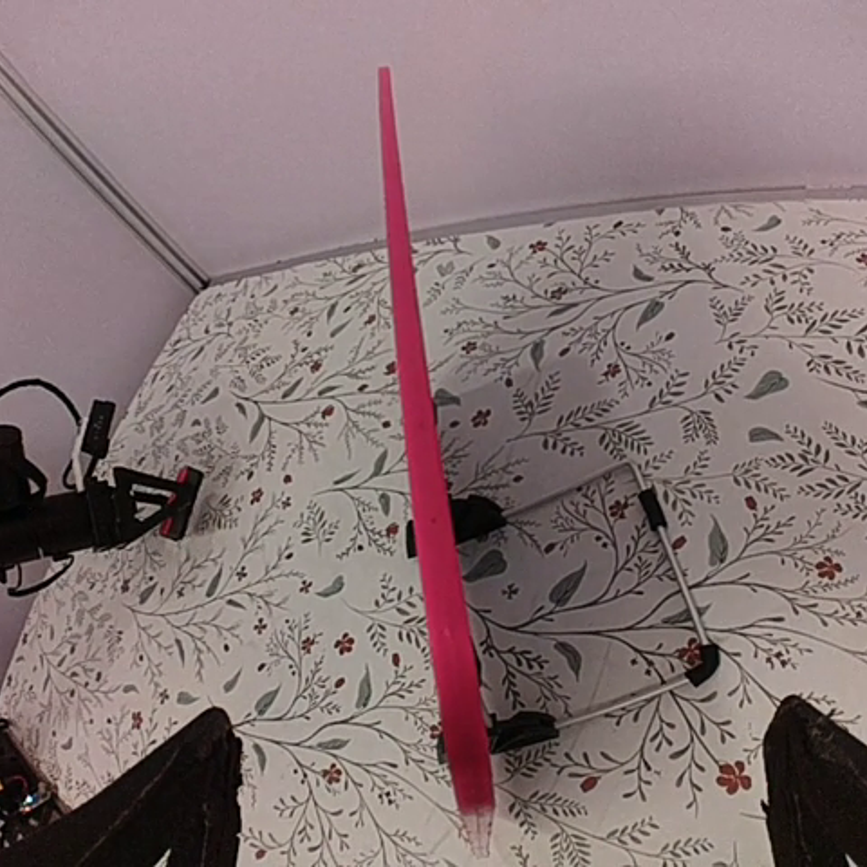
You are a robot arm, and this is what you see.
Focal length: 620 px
Depth of the pink strip from the viewer?
about 3.4 in
Tell me whether the pink strip is above or below the gripper axis in the wrist view, and how far.
up by 0.9 in
Sideways, where's the pink strip compared to the fingertips?
left by 0.3 in
